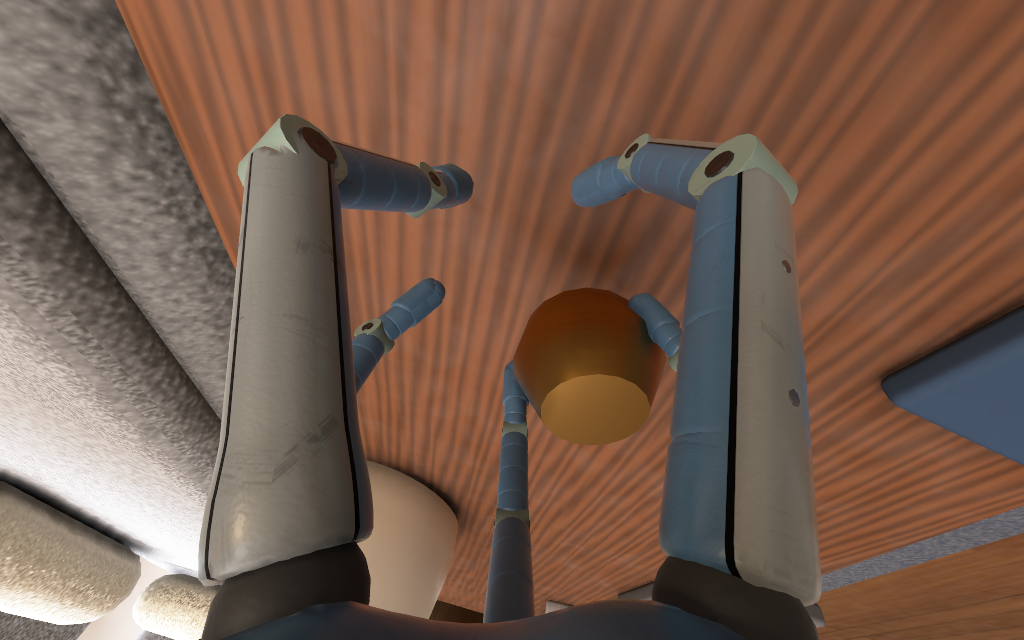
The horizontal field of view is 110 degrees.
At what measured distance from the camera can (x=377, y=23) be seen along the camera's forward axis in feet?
0.61

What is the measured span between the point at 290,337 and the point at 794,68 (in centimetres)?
23.2

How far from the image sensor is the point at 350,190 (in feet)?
0.25

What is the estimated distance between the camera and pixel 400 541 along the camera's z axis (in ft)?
1.57

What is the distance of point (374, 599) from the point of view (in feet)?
1.42

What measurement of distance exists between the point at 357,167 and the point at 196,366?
635 millimetres

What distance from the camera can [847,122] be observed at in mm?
175

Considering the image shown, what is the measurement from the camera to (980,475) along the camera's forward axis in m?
0.31

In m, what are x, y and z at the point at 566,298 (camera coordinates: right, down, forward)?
(0.028, -0.011, 0.183)

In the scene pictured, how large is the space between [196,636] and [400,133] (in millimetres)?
2023

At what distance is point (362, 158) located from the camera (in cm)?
8.1

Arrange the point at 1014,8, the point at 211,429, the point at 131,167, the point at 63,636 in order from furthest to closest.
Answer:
the point at 63,636 > the point at 211,429 > the point at 131,167 > the point at 1014,8

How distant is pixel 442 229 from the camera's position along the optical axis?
25.9 centimetres

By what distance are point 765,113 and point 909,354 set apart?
0.21m

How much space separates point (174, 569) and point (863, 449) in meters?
2.23

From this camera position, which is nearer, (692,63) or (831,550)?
(692,63)

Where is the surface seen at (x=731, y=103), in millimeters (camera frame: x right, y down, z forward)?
(109, -108, 179)

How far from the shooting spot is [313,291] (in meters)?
0.05

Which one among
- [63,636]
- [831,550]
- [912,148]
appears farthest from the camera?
[63,636]

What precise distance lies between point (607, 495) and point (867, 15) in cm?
47.6

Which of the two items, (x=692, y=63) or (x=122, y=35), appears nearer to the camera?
(x=692, y=63)

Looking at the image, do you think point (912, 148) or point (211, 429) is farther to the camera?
point (211, 429)

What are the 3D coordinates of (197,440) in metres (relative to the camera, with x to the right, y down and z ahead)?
(-0.513, 0.197, 0.586)
